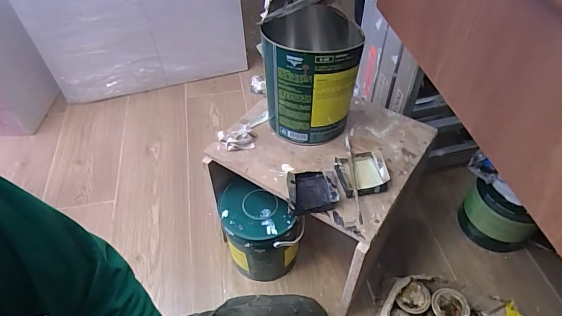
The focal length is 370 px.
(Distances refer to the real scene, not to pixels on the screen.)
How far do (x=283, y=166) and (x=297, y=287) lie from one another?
0.34 meters

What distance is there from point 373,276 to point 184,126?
2.368ft

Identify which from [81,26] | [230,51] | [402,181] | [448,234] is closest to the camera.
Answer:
[402,181]

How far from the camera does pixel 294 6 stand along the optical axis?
58.8 centimetres

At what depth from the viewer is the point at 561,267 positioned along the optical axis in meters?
0.84

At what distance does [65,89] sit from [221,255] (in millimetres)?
722

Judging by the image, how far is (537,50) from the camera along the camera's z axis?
10.94 inches

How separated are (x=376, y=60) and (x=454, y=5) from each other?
0.50 m

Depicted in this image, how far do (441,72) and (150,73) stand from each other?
1.03 m

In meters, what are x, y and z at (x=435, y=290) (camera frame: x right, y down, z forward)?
(0.319, 0.272, 0.771)

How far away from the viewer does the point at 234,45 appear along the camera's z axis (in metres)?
1.26

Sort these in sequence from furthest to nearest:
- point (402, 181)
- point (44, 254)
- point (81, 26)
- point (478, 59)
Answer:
1. point (81, 26)
2. point (402, 181)
3. point (478, 59)
4. point (44, 254)

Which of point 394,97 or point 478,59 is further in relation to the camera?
point 394,97

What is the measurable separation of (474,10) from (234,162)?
462mm

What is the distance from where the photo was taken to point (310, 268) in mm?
886

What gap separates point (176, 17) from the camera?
1135mm

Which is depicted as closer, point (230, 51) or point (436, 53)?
point (436, 53)

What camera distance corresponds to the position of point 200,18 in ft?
3.85

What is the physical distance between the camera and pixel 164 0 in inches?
42.57

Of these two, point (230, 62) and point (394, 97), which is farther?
point (230, 62)

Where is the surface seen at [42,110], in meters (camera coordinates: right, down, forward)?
(-0.739, -0.148, 1.160)

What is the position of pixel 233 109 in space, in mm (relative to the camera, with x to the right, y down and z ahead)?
(-161, -164, 1273)

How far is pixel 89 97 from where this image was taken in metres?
1.20
